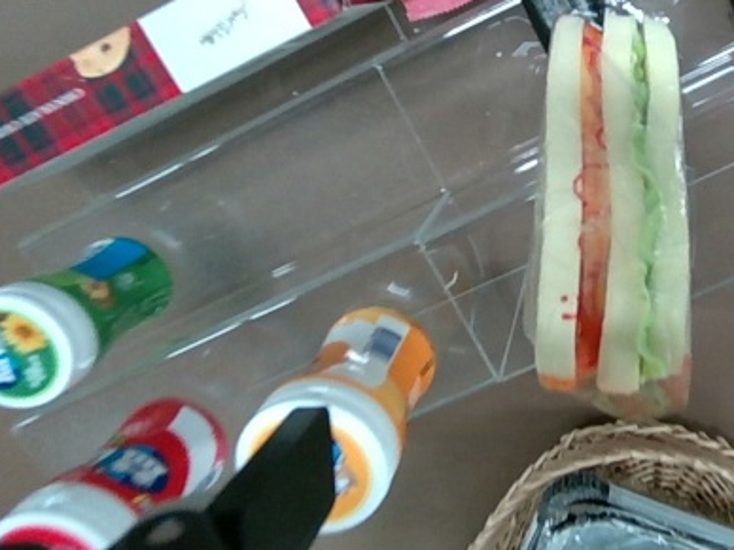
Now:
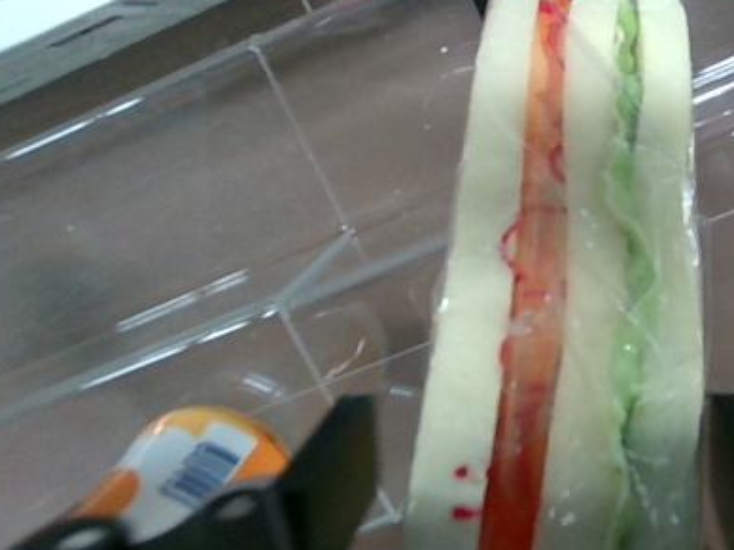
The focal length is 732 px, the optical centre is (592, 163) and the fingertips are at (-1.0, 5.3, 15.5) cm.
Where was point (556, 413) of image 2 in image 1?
[610, 270]
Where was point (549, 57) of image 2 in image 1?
[591, 74]
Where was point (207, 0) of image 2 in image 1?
[332, 29]
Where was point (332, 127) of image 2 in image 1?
[423, 117]
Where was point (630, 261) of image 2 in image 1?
[646, 192]
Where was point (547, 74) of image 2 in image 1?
[591, 85]
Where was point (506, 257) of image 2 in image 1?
[576, 193]
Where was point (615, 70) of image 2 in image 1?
[632, 80]
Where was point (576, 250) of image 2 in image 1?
[614, 187]
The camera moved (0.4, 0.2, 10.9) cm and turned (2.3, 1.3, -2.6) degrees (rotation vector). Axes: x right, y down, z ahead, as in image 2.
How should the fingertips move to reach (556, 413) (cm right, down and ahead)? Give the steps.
Match in image 1: (610, 270)
Lens distortion: small
With the camera's turn undone = (610, 270) rotated by (-2.3, -1.3, 2.6) degrees = (588, 301)
Shift in y = 301 - 413 = -112 px
Pixels from centre = 301 - 163 = 138 px
Depth = (focal length × move down - pixels from centre × move ahead) / shift = (732 × 0.2 - 138 × 10.9) / (-112) = (146.4 - 1504.2) / (-112) = -1357.8 / (-112) = 12.1 cm
Right of the camera = (x - centre x) × depth / focal length = (556 - 592) × 12.1 / 732 = -0.6 cm
Down from the camera = (y - centre y) × depth / focal length = (413 - 163) × 12.1 / 732 = 4.1 cm
Offset = (right, down, depth) - fingertips = (-0.6, 4.1, 12.1) - (-1.0, 5.3, 15.5) = (0.4, -1.2, -3.4) cm
Between the fingers? maybe
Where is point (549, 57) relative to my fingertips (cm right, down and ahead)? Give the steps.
Match in image 1: (591, 74)
Lens distortion: small
With the camera's turn undone = (591, 74) rotated by (-2.3, -1.3, 2.6) degrees = (578, 103)
Shift in y = 103 - 57 = 46 px
Pixels from centre = 103 - 163 = -60 px
Depth = (focal length × move down - pixels from centre × move ahead) / shift = (732 × 0.2 - (-60) × 10.9) / 46 = (146.4 - (-654)) / 46 = 800.4 / 46 = 17.4 cm
Right of the camera = (x - centre x) × depth / focal length = (549 - 592) × 17.4 / 732 = -1.0 cm
Down from the camera = (y - centre y) × depth / focal length = (57 - 163) × 17.4 / 732 = -2.5 cm
Offset = (right, down, depth) - fingertips = (-1.0, -2.5, 17.4) - (-1.0, 5.3, 15.5) = (0.0, -7.8, 1.9) cm
Between the fingers? no
